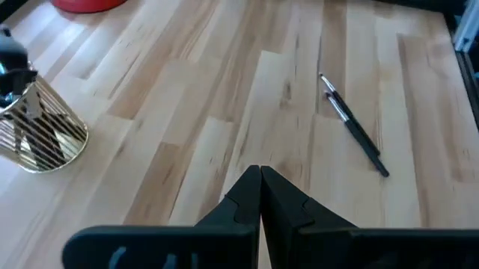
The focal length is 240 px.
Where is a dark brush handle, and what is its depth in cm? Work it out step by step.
Location: (349, 124)
Edges: (347, 120), (387, 176)
Apparent size = √((387 - 347)² + (176 - 120)²) = 69 px
Physical size ≈ 8.3 cm
Depth = focal length × physical size / apparent size = 240 × 8.3 / 69 = 28.9 cm
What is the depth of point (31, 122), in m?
0.220
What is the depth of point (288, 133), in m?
0.310
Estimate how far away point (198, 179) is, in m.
0.273
